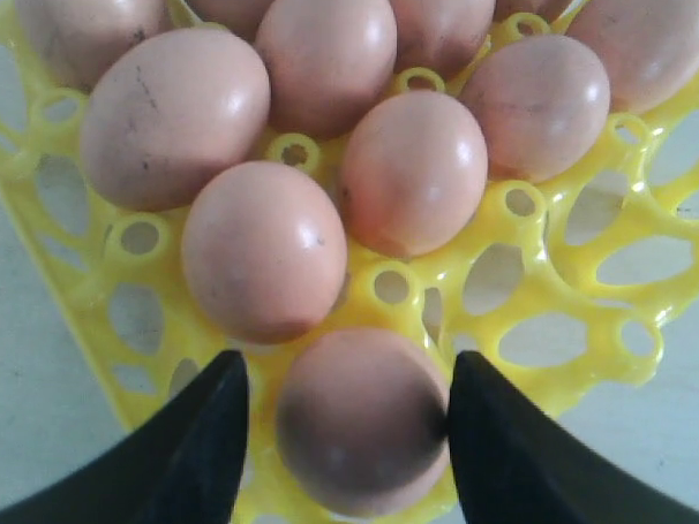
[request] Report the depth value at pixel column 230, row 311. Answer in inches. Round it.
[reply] It's 5 in away.
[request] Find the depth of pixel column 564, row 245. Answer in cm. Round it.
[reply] 20 cm, roughly.
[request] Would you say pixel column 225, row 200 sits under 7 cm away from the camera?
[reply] No.
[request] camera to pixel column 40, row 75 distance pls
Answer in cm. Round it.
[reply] The camera is 17 cm from pixel column 40, row 75.
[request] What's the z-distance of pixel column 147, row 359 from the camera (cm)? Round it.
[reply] Approximately 17 cm.
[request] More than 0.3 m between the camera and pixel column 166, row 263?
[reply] No.
